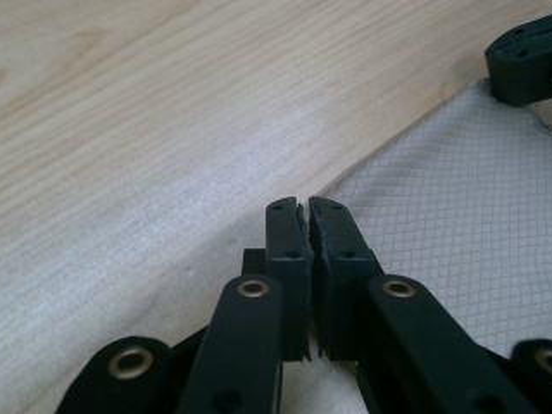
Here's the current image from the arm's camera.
Query: Estimate the camera's range to the cloth located at (489, 214).
Result: 128 mm
Query: Say the depth of pixel (337, 152).
Result: 131 mm
Query: How far does the camera sit from pixel (221, 87)?
Result: 134 mm
Query: how far away is pixel (52, 183) from the camera in this shot
Result: 109 mm
Query: Compared with pixel (347, 137), is pixel (387, 249) farther from the camera?
Result: no
Query: How far apart are pixel (221, 87) and the cloth located at (489, 214) in real space, point to point?
Result: 103 mm
Query: please estimate depth for pixel (199, 392)
Result: 47 mm
